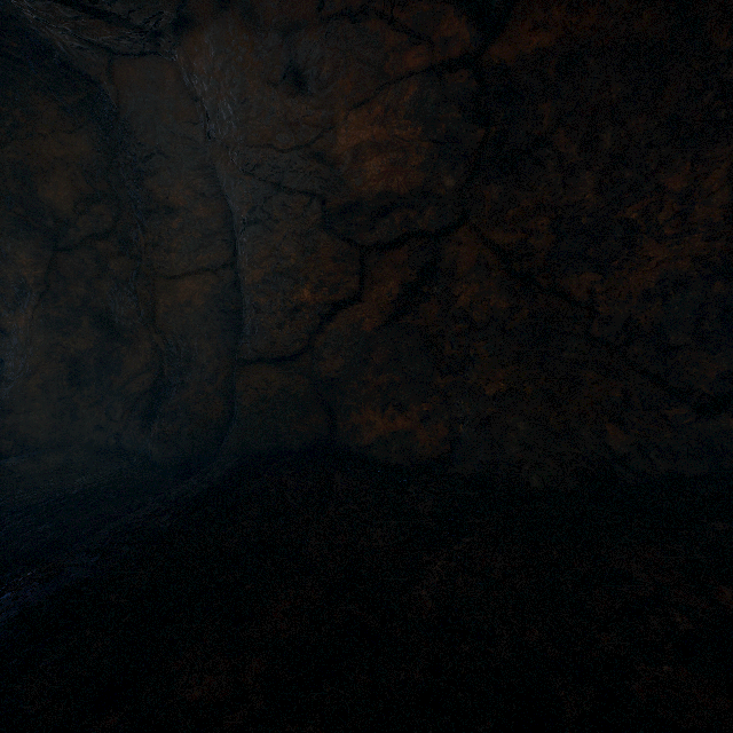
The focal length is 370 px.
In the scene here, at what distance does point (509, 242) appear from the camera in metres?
3.69

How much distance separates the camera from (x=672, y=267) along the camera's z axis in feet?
11.8

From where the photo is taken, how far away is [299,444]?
4035 mm

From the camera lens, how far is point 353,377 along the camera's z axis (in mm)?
4406

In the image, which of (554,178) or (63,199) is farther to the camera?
(63,199)

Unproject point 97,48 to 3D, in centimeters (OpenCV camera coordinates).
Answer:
(-280, -332, 382)

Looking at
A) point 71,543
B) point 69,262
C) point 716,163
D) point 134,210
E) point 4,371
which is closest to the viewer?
point 71,543

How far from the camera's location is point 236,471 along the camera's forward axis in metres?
3.55

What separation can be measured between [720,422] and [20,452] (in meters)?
8.25

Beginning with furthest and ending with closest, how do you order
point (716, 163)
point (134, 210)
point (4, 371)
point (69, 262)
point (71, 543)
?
point (4, 371)
point (69, 262)
point (134, 210)
point (716, 163)
point (71, 543)

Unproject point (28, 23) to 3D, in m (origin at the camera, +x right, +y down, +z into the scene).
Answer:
(-3.44, -3.48, 3.72)

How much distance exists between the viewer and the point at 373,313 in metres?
4.24

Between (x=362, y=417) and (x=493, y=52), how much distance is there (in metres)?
3.75

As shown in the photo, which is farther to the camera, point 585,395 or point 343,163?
point 343,163

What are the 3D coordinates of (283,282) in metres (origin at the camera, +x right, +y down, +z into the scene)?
(-1.00, -1.02, 4.43)

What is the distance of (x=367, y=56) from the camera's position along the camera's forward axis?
11.7 ft

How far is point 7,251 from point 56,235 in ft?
2.55

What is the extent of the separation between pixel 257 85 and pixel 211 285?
2339 millimetres

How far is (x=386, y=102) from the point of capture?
3787 mm

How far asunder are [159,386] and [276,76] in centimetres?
423

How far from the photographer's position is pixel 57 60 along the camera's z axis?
13.3 ft

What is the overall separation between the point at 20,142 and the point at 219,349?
150 inches
